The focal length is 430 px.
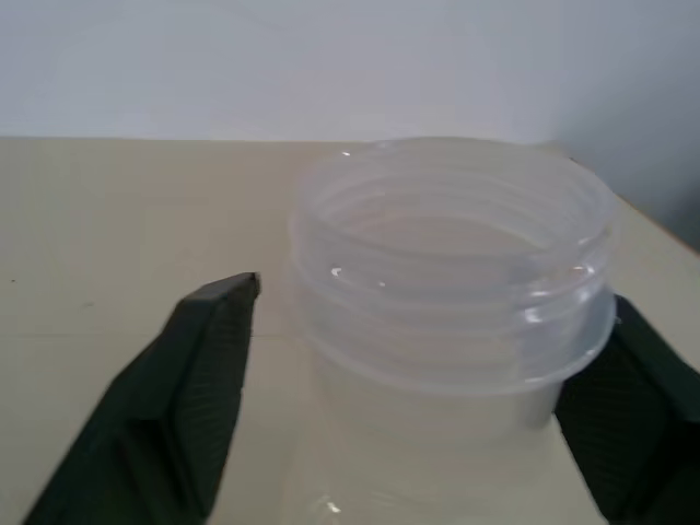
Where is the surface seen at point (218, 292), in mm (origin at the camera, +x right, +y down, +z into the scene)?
(-23, 6, 80)

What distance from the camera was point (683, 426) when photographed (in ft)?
0.202

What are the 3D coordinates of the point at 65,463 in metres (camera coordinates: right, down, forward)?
(-0.037, 0.027, 0.057)

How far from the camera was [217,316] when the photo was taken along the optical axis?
72mm

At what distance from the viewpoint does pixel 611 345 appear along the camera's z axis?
0.068 m

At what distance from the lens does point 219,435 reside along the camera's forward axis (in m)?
0.074

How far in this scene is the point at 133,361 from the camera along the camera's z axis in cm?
6.4

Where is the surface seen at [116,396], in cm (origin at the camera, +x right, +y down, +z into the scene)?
(-3.2, 1.9, 5.9)

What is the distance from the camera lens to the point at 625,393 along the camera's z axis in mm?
68

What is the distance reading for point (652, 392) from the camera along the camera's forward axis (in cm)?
6.5

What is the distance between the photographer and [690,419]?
61 mm

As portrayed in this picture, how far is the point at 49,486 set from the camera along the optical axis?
0.178 feet
